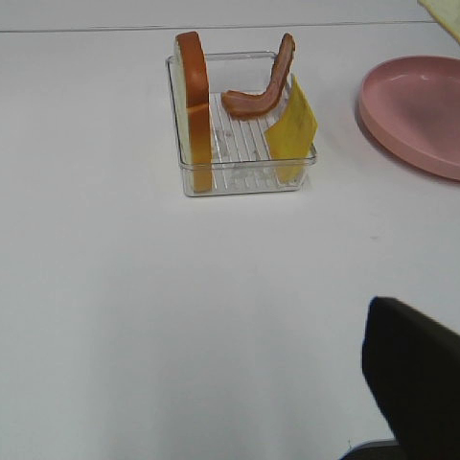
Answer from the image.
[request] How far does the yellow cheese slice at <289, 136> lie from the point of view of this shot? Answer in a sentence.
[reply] The camera is 20 inches from the yellow cheese slice at <289, 136>.
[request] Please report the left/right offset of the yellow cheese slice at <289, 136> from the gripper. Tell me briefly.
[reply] Looks like 5 inches right.
